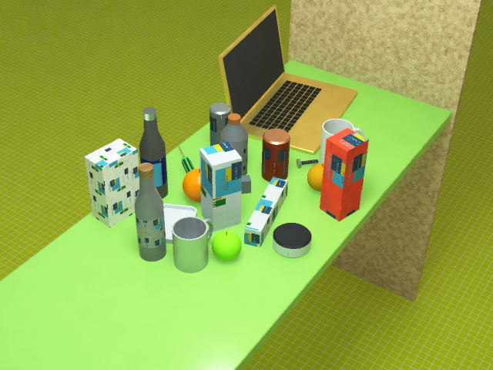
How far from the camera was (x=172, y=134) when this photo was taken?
10.979 ft

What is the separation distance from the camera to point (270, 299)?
150.9cm

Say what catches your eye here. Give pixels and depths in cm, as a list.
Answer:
- mug (191, 250): 152.5 cm
- can (292, 240): 160.0 cm

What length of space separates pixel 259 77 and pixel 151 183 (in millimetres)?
700

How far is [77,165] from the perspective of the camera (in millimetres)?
3151

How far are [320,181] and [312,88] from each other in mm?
487

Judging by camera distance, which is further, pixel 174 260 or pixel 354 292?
pixel 354 292

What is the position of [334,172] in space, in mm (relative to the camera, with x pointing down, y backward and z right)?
(-28, -1643, 196)

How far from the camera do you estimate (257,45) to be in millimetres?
2040

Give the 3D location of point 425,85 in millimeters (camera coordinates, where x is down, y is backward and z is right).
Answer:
(-280, -2095, 507)

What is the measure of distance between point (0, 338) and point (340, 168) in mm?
781

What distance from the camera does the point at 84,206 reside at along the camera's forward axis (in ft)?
9.634

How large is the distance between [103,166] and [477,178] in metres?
2.005

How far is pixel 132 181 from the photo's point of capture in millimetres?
1664

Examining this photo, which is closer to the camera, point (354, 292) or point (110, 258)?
point (110, 258)

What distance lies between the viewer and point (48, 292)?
59.65 inches

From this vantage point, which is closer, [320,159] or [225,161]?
[225,161]

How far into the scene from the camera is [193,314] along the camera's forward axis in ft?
4.833
